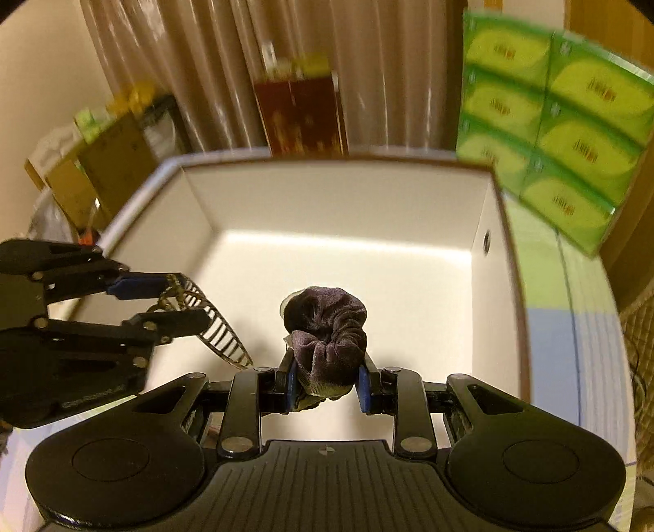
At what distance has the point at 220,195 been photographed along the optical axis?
334 millimetres

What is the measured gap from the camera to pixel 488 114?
327mm

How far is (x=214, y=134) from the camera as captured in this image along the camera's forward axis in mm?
1213

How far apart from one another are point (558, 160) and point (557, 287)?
0.495 ft

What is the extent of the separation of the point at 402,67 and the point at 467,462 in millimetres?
1280

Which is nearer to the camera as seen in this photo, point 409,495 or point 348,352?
point 409,495

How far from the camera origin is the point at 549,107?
0.236 meters

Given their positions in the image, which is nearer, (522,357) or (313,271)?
(522,357)

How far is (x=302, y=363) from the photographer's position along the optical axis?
0.111 meters

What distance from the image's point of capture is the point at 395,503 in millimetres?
40

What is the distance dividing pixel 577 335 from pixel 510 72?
0.316 metres

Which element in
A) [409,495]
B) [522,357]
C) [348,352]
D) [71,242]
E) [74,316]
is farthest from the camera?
[71,242]

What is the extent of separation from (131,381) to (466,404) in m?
0.127

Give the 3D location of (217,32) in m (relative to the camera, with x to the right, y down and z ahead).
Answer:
(-0.402, -0.929, 0.809)

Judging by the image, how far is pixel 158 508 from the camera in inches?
1.35

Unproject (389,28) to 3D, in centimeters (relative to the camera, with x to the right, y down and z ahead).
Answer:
(24.2, -93.5, 82.7)

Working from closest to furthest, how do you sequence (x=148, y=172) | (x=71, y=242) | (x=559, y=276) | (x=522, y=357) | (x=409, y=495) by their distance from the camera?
(x=409, y=495) → (x=522, y=357) → (x=559, y=276) → (x=71, y=242) → (x=148, y=172)

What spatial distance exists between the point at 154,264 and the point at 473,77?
0.470m

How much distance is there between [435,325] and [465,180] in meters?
0.136

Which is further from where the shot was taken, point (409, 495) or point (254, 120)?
point (254, 120)

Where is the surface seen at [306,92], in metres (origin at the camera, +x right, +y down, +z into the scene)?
(-0.022, -0.229, 0.321)

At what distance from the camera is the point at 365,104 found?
1123mm

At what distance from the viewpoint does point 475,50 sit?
0.925 ft
